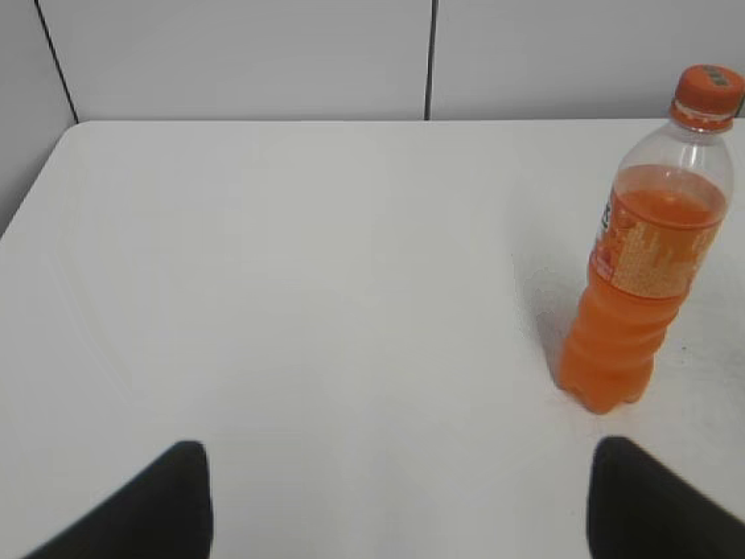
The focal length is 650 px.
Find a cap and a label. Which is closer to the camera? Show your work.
Cap: pixel (709, 91), depth: about 31.2 cm
Label: pixel (647, 258), depth: about 36.2 cm
Compare the depths: 31.2 < 36.2
Answer: cap
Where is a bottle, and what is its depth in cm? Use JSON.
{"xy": [671, 188], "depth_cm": 34.1}
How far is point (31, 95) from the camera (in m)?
0.673
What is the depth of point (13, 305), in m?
0.530
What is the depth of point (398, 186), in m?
0.660
